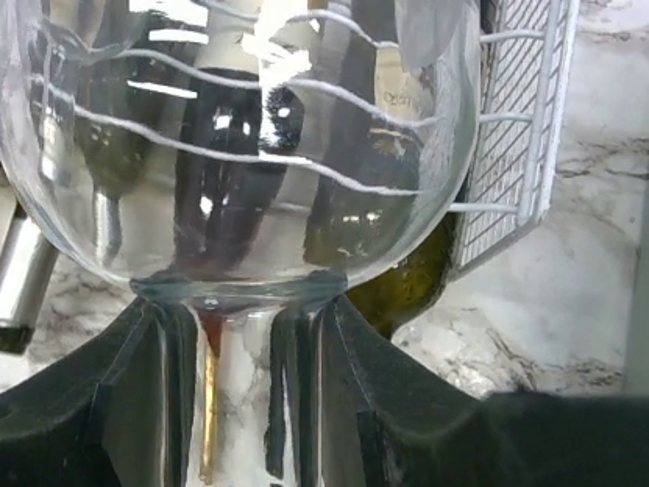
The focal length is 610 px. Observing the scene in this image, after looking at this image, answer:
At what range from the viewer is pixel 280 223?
3.65 inches

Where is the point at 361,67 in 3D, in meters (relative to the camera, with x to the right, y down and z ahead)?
(0.005, -0.026, 0.089)

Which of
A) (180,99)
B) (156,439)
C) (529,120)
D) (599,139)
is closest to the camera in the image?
(180,99)

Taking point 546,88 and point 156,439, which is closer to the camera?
point 156,439

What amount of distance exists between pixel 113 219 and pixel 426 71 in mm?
55

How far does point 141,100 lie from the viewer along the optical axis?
85 millimetres

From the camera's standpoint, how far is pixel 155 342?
0.109 metres

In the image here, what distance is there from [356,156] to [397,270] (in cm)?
21.3

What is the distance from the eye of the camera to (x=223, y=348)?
10.9 centimetres

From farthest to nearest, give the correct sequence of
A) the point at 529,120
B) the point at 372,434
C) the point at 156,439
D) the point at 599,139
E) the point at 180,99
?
1. the point at 599,139
2. the point at 529,120
3. the point at 156,439
4. the point at 180,99
5. the point at 372,434

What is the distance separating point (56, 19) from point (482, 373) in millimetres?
322

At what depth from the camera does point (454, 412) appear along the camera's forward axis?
2.86 inches

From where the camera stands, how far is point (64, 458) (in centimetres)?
6.3

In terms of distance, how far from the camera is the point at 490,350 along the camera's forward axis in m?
0.365

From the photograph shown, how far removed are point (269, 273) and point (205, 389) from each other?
28 millimetres

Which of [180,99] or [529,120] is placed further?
[529,120]

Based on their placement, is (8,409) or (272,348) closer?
(8,409)

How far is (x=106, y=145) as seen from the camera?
0.290 feet

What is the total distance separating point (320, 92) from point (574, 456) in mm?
64

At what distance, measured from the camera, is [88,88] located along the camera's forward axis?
3.43 inches

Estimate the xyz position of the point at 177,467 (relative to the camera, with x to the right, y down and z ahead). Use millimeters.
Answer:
(-28, 42, 115)

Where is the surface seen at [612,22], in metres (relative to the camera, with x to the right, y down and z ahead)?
(0.191, -0.147, 0.414)

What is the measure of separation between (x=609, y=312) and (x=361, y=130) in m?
0.328
